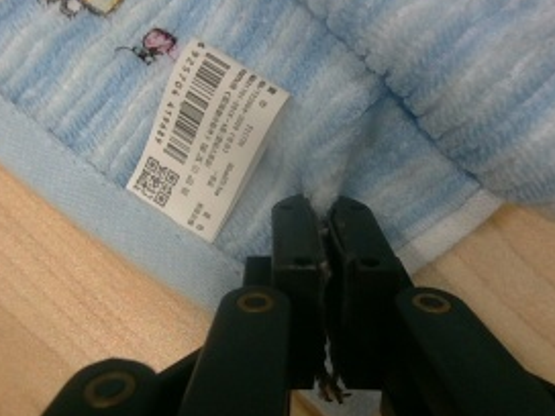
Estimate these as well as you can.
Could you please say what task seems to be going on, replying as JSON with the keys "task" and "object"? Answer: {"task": "gripping or handling a piece of fabric", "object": "light blue fabric that looks like a towel"}
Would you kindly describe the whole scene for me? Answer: A black two-jawed gripper reaches in from the bottom of the view towards a soft, light blue striped fabric that looks like a towel. The fabric lies on a light wood-grain surface and has a white tag with barcodes and a QR code on it. Part of a small printed or embroidered design can be seen near the top left.
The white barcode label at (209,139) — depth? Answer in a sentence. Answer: The scene depth at the white barcode label at (209,139) is 3.8 inches.
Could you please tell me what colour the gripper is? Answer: Mostly black.
